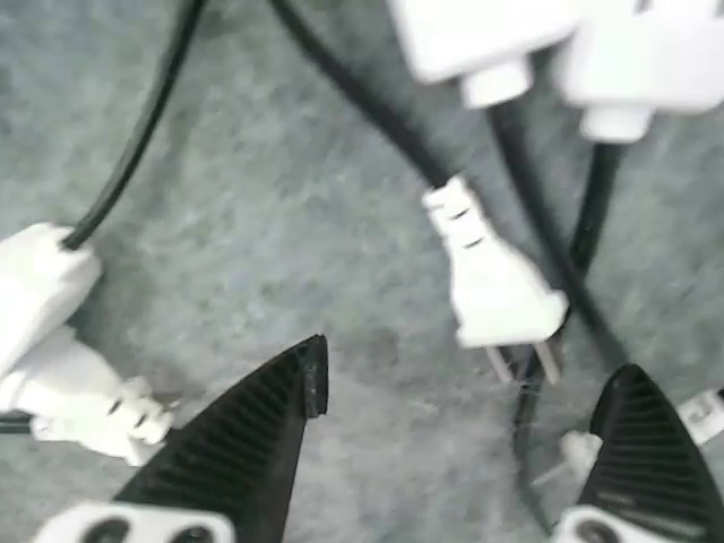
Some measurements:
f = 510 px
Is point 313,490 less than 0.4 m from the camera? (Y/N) Y
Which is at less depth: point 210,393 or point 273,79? Point 273,79
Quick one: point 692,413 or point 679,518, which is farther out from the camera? Point 692,413
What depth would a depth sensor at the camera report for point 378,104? About 0.106 m
